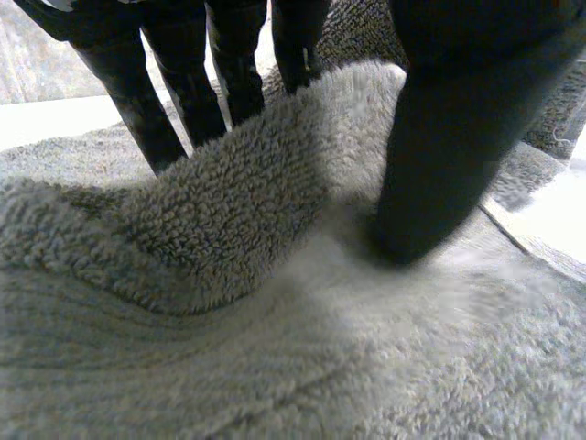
A straight line from the surface at (25,108) to the surface at (43,99) would be 4.4 centimetres long.
The surface at (27,98) lies at roughly 52.3 centimetres from the camera.
Measured from the camera, the surface at (66,100) is 54.4 centimetres away.
The surface at (43,99) sits 53.3 centimetres from the camera.
